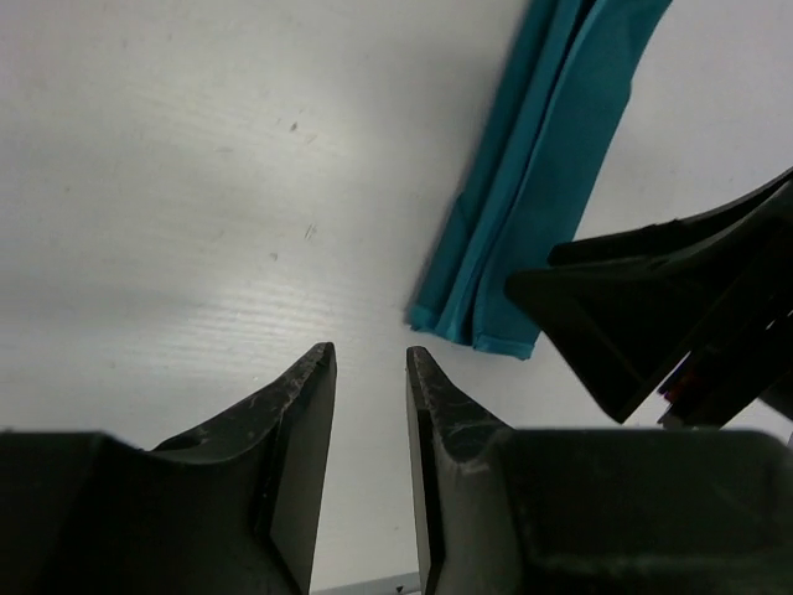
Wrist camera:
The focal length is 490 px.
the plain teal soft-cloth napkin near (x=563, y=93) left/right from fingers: 9cm right.
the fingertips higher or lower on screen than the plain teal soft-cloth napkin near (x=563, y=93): Lower.
